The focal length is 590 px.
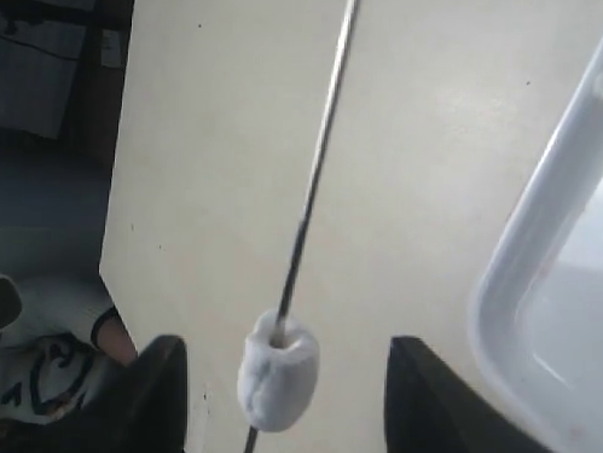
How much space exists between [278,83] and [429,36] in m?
0.141

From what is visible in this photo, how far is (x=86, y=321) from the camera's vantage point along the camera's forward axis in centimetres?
113.4

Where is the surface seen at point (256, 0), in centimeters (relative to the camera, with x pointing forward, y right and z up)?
(42.4, -3.2, 16.1)

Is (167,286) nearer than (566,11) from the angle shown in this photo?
No

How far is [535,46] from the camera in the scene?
227 millimetres

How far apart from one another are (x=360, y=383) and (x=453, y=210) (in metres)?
0.109

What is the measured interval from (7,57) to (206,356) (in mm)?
1364

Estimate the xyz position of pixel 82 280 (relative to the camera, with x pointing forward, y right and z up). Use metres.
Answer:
(1.257, -0.462, -0.115)

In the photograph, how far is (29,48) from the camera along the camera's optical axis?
153.6cm

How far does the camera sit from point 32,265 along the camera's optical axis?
1406 millimetres

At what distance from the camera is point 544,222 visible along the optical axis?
8.55 inches

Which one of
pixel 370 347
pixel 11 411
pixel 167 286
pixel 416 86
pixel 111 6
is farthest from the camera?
pixel 111 6

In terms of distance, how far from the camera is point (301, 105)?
1.212 ft

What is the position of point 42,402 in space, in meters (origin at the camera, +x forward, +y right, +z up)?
(1.148, -0.496, -0.339)

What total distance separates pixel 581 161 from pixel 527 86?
40 mm

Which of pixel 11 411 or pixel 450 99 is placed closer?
pixel 450 99

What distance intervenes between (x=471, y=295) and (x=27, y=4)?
136.0 cm

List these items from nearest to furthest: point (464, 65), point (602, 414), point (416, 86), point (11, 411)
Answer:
point (602, 414)
point (464, 65)
point (416, 86)
point (11, 411)

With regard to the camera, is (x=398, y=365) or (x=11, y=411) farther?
(x=11, y=411)

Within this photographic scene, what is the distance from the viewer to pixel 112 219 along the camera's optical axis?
74.2cm

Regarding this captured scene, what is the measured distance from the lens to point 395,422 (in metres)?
0.110

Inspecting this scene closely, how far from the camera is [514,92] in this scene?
23.5cm
